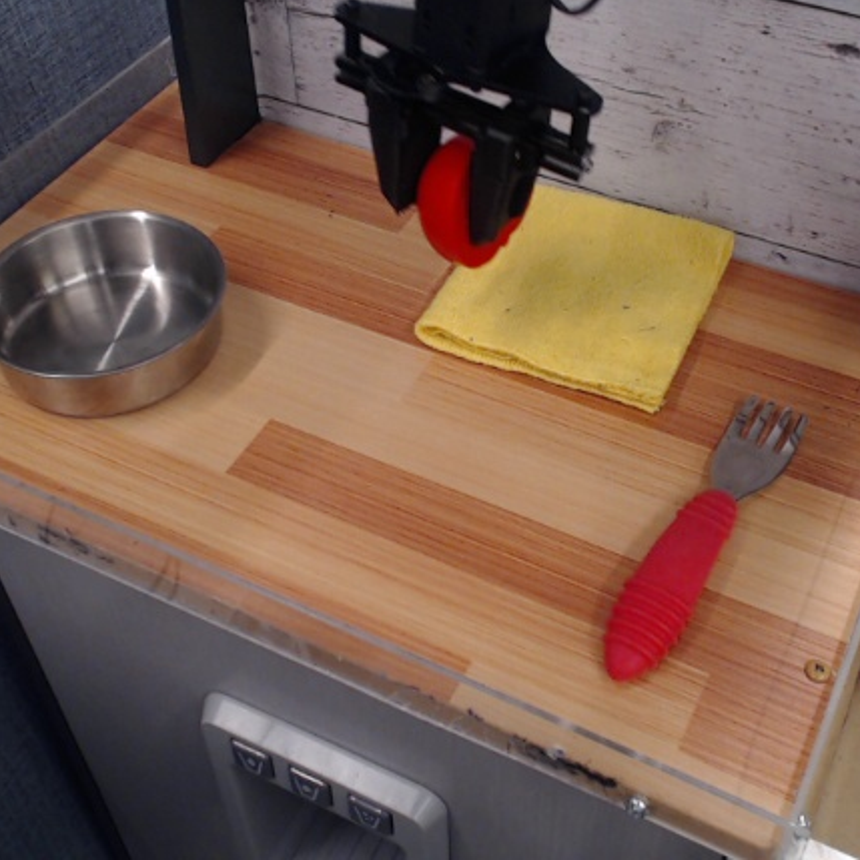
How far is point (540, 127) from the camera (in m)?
0.410
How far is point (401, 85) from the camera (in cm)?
42.3
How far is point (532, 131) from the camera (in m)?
0.405
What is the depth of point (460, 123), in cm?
42.0
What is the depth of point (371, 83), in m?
0.419
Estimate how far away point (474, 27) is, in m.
0.384
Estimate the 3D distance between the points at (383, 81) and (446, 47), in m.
0.033
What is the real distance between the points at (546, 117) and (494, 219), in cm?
4.0
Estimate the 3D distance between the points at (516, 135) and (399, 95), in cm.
4.7
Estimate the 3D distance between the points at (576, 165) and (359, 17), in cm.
9.2
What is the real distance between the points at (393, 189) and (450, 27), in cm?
7.4
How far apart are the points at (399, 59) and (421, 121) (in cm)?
2.5
